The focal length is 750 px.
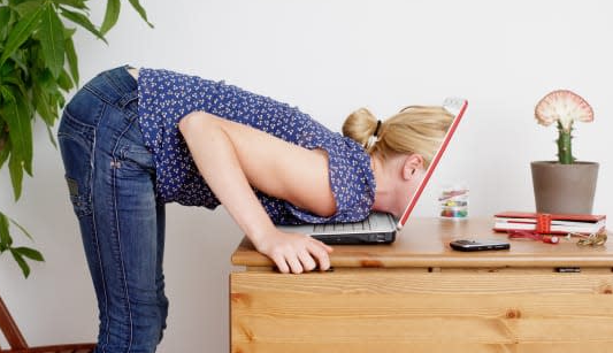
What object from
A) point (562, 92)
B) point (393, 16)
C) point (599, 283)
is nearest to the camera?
point (599, 283)

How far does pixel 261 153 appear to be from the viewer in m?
1.41

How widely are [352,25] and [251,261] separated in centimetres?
109

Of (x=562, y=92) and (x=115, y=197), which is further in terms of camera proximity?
(x=562, y=92)

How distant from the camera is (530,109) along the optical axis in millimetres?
2241

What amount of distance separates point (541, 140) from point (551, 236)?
742 mm

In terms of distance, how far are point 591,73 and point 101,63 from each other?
58.6 inches

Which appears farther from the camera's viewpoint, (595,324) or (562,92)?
(562,92)

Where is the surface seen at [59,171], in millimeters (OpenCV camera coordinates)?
(-798, -15, 2440)

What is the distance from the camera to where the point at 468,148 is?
89.8 inches

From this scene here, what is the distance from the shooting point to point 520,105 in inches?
88.3

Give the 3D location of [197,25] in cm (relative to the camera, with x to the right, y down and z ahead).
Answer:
(-33, -46, 229)

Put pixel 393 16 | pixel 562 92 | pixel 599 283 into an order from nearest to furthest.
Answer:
pixel 599 283
pixel 562 92
pixel 393 16

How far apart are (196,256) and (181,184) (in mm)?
937

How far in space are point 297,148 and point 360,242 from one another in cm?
23

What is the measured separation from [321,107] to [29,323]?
1.21 metres

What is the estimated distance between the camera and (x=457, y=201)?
196 centimetres

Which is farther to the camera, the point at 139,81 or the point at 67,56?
the point at 67,56

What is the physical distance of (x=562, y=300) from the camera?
1350mm

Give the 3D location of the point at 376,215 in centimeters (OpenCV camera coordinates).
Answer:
(16, 9, 166)

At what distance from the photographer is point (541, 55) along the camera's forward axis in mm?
2222

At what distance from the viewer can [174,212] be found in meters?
2.41

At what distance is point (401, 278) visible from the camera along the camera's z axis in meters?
1.36
